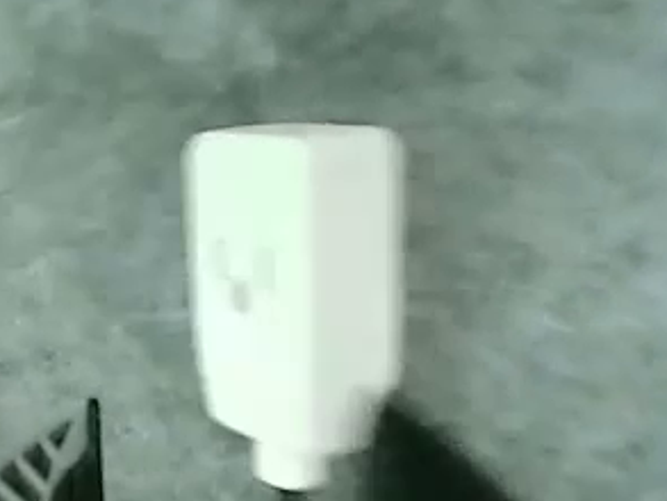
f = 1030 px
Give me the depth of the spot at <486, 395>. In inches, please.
6.5 inches
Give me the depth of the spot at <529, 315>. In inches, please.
6.3 inches
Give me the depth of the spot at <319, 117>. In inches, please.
5.8 inches
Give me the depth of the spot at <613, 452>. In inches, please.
6.8 inches
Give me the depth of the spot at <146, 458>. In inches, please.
6.4 inches
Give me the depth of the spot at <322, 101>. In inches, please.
5.7 inches
